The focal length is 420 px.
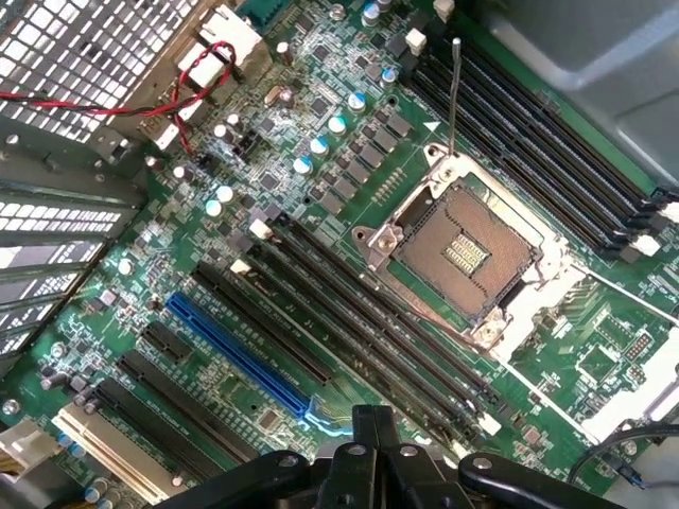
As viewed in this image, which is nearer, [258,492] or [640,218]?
[258,492]

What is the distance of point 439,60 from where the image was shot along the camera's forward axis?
0.687 feet

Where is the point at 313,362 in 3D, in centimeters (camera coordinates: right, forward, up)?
(-1.3, 21.2, -5.2)

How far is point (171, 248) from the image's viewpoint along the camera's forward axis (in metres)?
0.220

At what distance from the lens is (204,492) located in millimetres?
88

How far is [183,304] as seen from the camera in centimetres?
21.1

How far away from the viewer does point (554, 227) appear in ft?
0.707

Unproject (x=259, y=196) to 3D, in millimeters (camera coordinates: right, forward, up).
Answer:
(-41, 217, 33)

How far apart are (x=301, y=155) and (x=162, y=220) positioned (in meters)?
0.080

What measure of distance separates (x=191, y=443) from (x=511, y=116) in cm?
23.9

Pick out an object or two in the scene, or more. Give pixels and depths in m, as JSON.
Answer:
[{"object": "CPU socket", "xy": [462, 249], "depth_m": 0.216}]

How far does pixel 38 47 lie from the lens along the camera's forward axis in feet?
0.424

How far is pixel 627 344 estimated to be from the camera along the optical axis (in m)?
0.219

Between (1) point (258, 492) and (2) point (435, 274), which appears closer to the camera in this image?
(1) point (258, 492)

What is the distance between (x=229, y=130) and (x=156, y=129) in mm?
35

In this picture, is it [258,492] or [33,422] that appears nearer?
[258,492]

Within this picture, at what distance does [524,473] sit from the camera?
0.095m

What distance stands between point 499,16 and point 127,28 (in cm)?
16.5
